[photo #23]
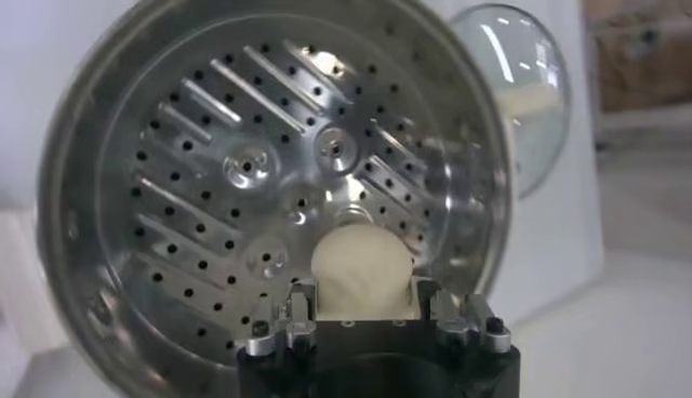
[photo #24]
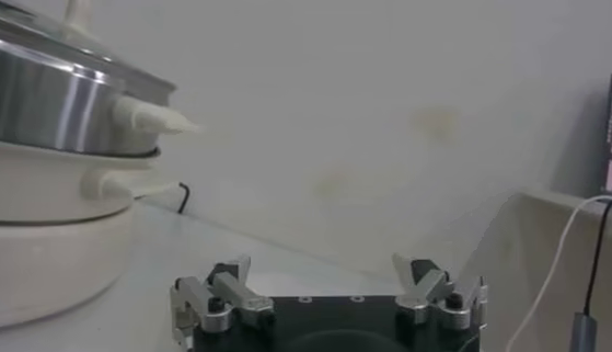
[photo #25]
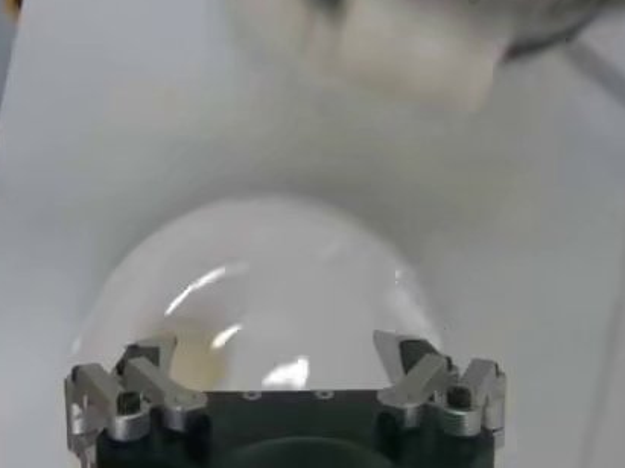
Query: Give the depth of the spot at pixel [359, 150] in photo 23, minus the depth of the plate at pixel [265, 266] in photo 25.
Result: -13.1 centimeters
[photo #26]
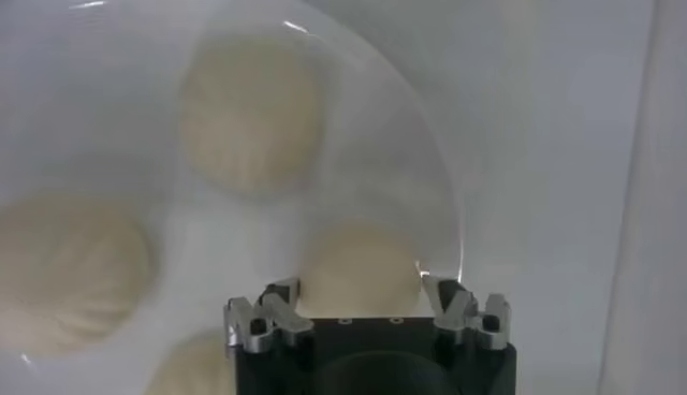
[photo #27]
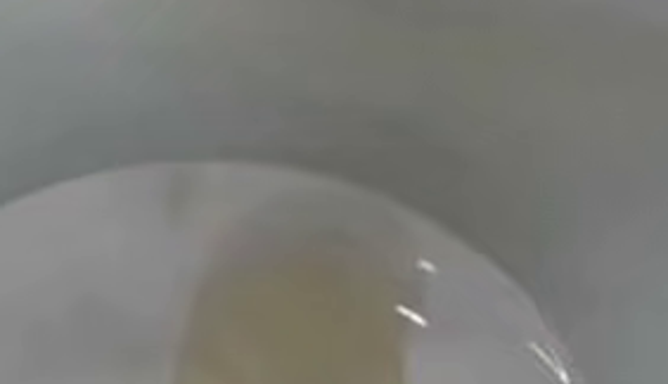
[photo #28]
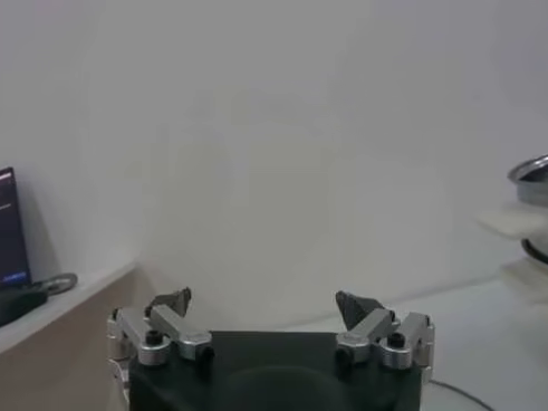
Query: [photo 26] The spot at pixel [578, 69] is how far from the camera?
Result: around 28.3 centimeters
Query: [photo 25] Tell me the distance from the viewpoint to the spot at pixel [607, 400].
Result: around 53.3 centimeters
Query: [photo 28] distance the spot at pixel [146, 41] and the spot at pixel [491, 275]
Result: around 73.8 centimeters
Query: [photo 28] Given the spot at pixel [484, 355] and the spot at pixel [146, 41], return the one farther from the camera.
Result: the spot at pixel [146, 41]
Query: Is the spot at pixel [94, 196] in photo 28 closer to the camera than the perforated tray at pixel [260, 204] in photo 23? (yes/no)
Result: no
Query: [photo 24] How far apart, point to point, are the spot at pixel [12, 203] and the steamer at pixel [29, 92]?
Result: around 8.0 centimeters
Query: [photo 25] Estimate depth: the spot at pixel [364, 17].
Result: around 23.6 centimeters
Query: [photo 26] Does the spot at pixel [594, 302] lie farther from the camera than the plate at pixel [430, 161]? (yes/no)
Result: yes
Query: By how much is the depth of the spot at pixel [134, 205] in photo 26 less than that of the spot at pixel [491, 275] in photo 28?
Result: 40.2 centimeters
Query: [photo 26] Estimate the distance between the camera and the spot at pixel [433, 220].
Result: around 25.9 centimeters
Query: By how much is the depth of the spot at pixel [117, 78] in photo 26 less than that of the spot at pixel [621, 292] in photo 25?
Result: 33.2 centimeters
